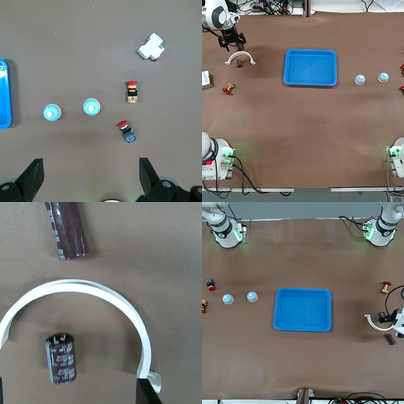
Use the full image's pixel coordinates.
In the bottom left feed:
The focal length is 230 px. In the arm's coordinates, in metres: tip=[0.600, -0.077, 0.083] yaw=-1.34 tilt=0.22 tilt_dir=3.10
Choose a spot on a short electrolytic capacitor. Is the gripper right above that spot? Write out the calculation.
Short electrolytic capacitor: at (61, 359)
Where the gripper would land: (78, 336)
Error right in the picture: about -0.015 m
Error up in the picture: about -0.012 m
Picture right, in the arm's axes = (cos(yaw), sin(yaw)) = (cos(-1.34), sin(-1.34)) = (0.229, -0.973)
Picture up, in the arm's axes = (-sin(yaw), cos(yaw)) = (0.973, 0.229)
Move = error right * picture right + error up * picture up = -0.015 * (0.229, -0.973) + (-0.012) * (0.973, 0.229) = (-0.015, 0.012) m
New position = tip + move = (0.600, -0.077) + (-0.015, 0.012) = (0.585, -0.065) m
Length of the move = sqrt((-0.015)^2 + 0.012^2) = 0.019 m
Lined up (within 0.02 m)? 0.019 < 0.02, so yes
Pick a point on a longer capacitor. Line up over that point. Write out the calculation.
Longer capacitor: at (64, 219)
Where the gripper would land: (78, 336)
Error right in the picture: about -0.007 m
Error up in the picture: about 0.120 m
Picture right, in the arm's axes = (cos(yaw), sin(yaw)) = (cos(-1.34), sin(-1.34)) = (0.229, -0.973)
Picture up, in the arm's axes = (-sin(yaw), cos(yaw)) = (0.973, 0.229)
Move = error right * picture right + error up * picture up = -0.007 * (0.229, -0.973) + 0.120 * (0.973, 0.229) = (0.115, 0.034) m
New position = tip + move = (0.600, -0.077) + (0.115, 0.034) = (0.715, -0.043) m
Length of the move = sqrt(0.115^2 + 0.034^2) = 0.120 m
Lined up before the move (within 0.02 m)? 0.120 >= 0.02, so no
